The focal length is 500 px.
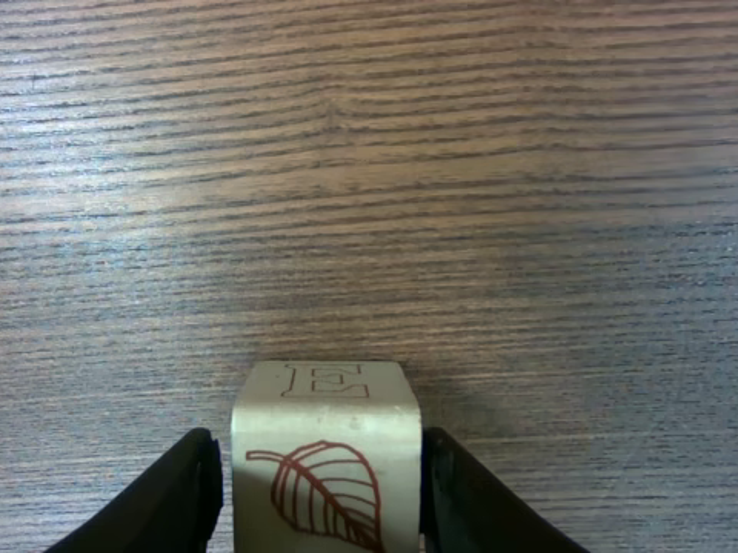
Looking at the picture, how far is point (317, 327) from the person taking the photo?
10.8 cm

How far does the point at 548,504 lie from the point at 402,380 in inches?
1.96

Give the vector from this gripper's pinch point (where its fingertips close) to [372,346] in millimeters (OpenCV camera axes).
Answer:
(11, -19, 14)

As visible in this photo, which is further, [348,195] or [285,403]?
[348,195]

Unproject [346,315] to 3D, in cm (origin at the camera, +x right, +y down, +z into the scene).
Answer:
(-0.5, 0.8, 10.8)

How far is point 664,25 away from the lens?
10.5cm

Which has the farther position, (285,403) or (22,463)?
(22,463)

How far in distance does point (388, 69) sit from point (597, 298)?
0.065m

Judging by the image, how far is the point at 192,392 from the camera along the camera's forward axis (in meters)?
0.108

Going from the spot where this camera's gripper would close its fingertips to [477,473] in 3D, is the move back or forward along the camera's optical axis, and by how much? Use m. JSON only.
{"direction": "back", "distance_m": 0.020}

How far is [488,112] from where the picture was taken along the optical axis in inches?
4.12

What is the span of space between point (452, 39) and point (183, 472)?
0.095 metres

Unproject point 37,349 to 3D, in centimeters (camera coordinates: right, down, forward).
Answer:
(-7.4, 1.6, 10.5)

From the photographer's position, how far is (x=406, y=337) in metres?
0.109

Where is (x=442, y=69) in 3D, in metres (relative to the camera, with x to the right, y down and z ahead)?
(0.015, -0.042, 0.103)

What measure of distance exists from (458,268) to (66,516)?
0.107 m

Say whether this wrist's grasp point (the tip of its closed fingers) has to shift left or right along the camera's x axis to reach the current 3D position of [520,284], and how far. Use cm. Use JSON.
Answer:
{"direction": "right", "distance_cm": 4.2}

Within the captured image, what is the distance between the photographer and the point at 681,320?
112mm

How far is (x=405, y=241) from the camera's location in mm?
107

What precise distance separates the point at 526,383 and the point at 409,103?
6.4 cm

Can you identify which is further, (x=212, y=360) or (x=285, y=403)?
(x=212, y=360)

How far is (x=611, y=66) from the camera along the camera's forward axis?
0.105 metres

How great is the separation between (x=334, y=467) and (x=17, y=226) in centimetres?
8.6

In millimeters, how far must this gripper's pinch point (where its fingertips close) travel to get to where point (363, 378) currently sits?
17

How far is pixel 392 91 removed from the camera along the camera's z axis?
0.339 ft
